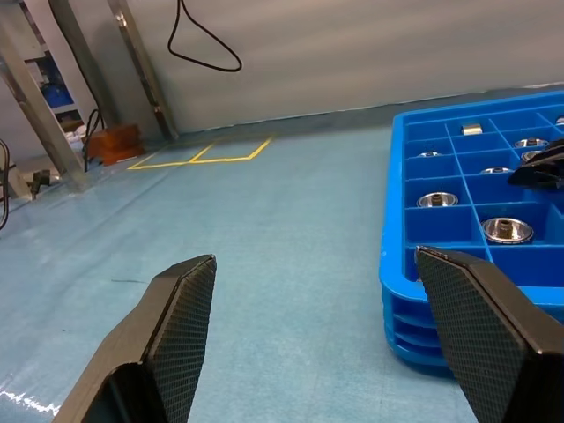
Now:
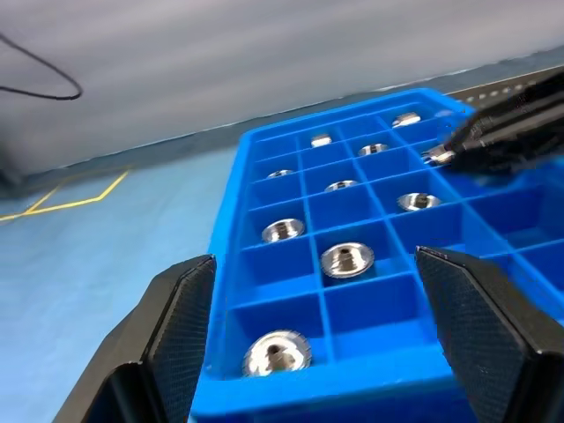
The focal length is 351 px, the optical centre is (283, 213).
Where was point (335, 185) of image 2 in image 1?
[491, 170]
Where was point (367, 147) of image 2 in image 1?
[525, 140]
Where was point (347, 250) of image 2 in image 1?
[508, 222]
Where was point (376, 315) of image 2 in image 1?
[533, 276]
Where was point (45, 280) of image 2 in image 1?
[217, 213]
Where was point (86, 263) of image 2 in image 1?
[249, 205]
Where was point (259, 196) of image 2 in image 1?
[415, 170]
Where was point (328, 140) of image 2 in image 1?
[480, 130]
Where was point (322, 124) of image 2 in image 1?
[477, 114]
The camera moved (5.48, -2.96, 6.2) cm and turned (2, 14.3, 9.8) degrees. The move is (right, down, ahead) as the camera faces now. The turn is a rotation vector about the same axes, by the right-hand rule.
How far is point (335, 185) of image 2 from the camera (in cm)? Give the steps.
In image 1: (491, 170)
Lens distortion: small
With the camera's turn undone = (491, 170) rotated by (-2, -14.3, -9.8) degrees = (378, 162)
Parallax in x = 378 - 335 = 43 px
Pixels from centre = 378 - 283 = 95 px
Depth = (focal length · move right - pixels from centre · move ahead) / parallax = (351 · 5.48 - 95 · 6.2) / 43 = (1923.48 - 589) / 43 = 1334.48 / 43 = 31.0 cm
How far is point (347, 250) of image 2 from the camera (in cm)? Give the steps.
In image 1: (508, 222)
Lens distortion: small
With the camera's turn undone = (508, 222) rotated by (-2, -14.3, -9.8) degrees = (399, 205)
Parallax in x = 399 - 347 = 52 px
Pixels from centre = 399 - 283 = 116 px
Depth = (focal length · move right - pixels from centre · move ahead) / parallax = (351 · 5.48 - 116 · 6.2) / 52 = (1923.48 - 719.2) / 52 = 1204.28 / 52 = 23.2 cm
